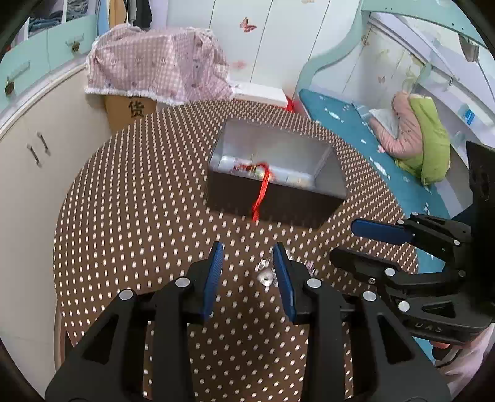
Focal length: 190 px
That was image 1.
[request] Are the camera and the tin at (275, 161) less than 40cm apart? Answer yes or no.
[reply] yes
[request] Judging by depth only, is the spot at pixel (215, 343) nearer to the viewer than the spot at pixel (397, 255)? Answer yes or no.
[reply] yes
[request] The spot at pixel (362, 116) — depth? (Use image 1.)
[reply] 127.7cm
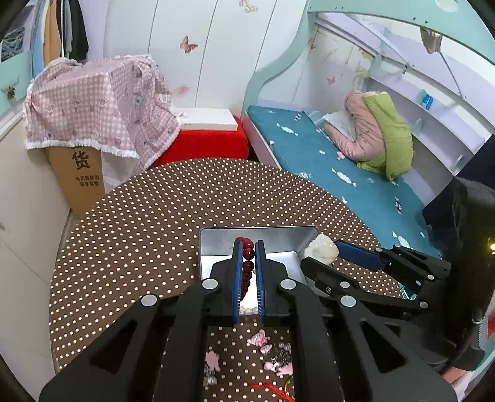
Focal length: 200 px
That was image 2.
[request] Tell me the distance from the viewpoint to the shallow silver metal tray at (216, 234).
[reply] 21.0cm
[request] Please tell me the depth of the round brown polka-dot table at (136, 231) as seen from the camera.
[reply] 24.8cm
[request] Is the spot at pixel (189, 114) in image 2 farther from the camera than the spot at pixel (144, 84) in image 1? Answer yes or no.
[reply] yes
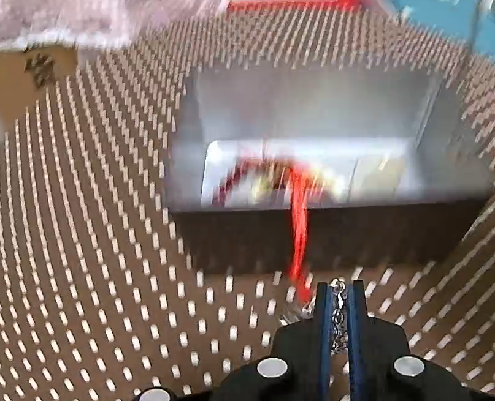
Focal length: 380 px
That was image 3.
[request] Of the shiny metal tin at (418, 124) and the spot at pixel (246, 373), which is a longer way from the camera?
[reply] the shiny metal tin at (418, 124)
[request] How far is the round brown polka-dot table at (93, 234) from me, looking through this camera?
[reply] 22.5cm
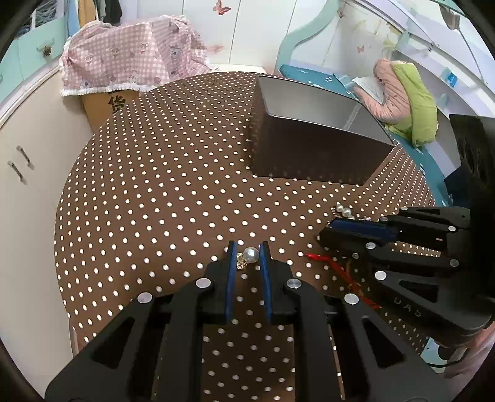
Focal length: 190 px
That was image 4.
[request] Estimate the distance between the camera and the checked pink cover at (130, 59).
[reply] 52.1cm
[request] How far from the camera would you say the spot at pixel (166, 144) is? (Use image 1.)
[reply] 27.4cm
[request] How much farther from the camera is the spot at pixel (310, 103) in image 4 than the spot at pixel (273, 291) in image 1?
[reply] 3.7cm
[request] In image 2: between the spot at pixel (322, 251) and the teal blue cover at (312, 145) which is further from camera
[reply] the teal blue cover at (312, 145)
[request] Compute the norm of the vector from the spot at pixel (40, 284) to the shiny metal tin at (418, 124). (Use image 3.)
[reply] 26.5cm
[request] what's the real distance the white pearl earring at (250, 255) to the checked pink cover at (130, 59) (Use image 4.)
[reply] 89.8cm
